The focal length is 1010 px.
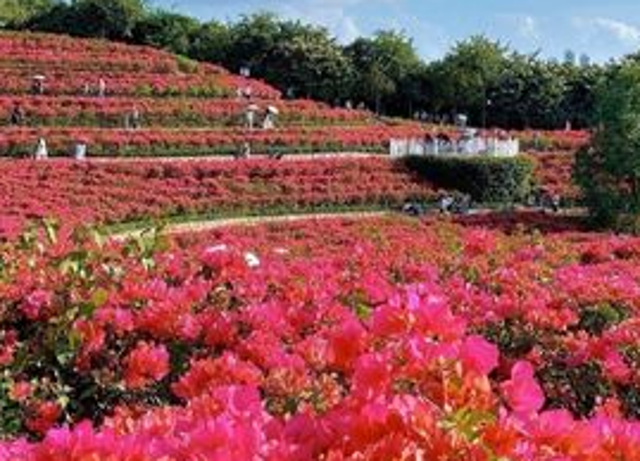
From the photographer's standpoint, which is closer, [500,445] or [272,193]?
[500,445]

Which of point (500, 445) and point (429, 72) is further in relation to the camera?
point (429, 72)

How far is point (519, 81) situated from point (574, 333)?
46.2 m

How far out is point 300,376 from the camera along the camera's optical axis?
137 inches

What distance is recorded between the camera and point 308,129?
104 ft

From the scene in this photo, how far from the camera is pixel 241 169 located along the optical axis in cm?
2547

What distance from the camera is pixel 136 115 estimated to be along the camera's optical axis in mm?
30399

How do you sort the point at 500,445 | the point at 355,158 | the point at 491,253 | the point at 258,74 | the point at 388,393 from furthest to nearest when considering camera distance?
the point at 258,74 → the point at 355,158 → the point at 491,253 → the point at 388,393 → the point at 500,445

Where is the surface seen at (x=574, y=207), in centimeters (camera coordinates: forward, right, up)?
(2898, 702, 65)

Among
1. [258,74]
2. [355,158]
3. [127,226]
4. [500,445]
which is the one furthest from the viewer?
[258,74]

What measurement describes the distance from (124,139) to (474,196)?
9653 millimetres

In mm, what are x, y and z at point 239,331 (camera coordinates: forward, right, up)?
(4217, -339, -418)

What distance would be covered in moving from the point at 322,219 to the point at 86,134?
8750 millimetres

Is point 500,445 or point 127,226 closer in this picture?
point 500,445

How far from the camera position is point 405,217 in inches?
917

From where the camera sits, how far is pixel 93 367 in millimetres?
4273

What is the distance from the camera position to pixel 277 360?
3654mm

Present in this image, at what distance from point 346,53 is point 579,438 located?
49.1m

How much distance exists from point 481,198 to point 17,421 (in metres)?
24.4

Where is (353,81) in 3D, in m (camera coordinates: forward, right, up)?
(49.42, 1.58, 7.24)

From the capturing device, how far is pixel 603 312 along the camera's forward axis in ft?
16.9

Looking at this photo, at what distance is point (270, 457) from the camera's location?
84.1 inches

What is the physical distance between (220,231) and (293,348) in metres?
14.7
